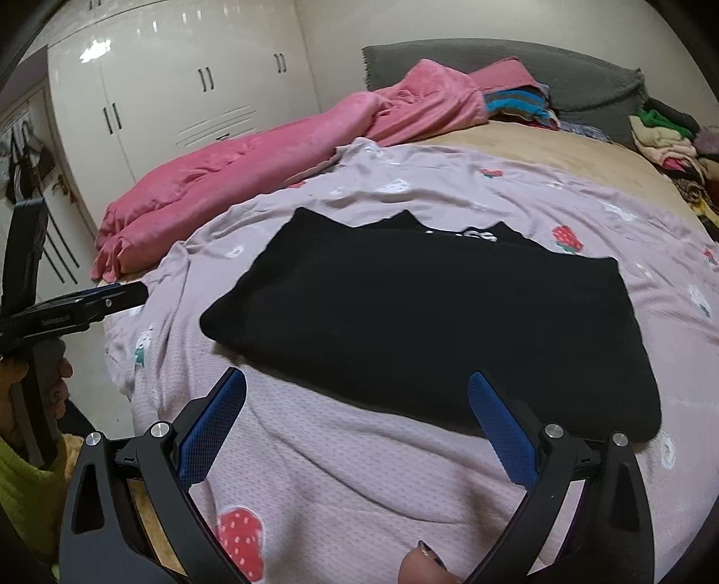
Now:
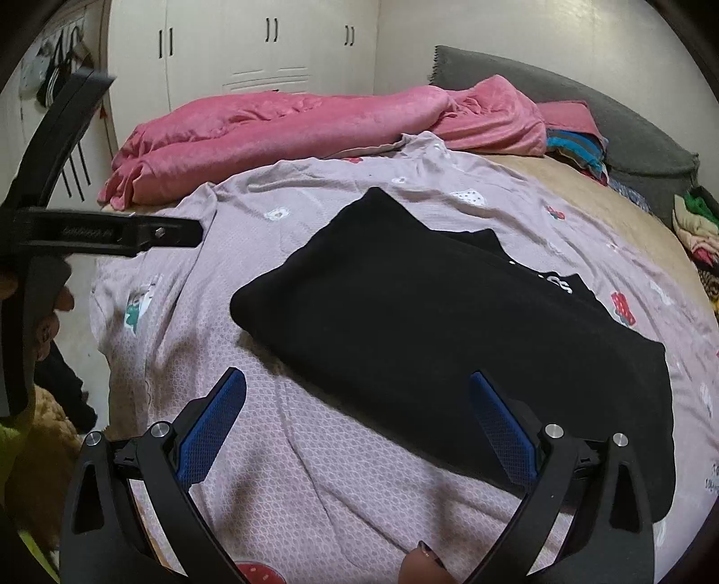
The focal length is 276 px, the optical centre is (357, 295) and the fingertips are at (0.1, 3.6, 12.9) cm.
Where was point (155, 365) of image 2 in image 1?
[160, 384]
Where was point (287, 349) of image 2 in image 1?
[261, 350]
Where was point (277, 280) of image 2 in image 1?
[232, 300]
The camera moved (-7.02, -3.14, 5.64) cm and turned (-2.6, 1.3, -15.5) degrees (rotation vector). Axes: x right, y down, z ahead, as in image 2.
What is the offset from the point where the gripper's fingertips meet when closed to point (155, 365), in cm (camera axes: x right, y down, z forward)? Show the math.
Match in image 1: (160, 384)
Lens distortion: too large to triangulate
Depth ≈ 16.1 cm
Right of the camera ≈ -15.1 cm
Down from the camera ≈ 5.2 cm
From the fingertips = (right, down, depth) − fingertips = (-15.1, 5.2, 16.1) − (0.1, 3.6, 12.9) = (-15.2, 1.6, 3.2) cm
Between the fingers? no
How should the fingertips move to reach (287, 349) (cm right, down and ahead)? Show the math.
Match in image 1: (261, 350)
Lens distortion: too large to triangulate
Depth ≈ 17.8 cm
Right of the camera = (x − centre x) × depth / focal length = (287 − 357) × 17.8 / 276 = -4.5 cm
Down from the camera = (y − centre y) × depth / focal length = (349 − 295) × 17.8 / 276 = 3.5 cm
From the fingertips = (right, down, depth) − fingertips = (-4.5, 3.5, 17.8) − (0.1, 3.6, 12.9) = (-4.6, -0.1, 4.9) cm
Between the fingers? no
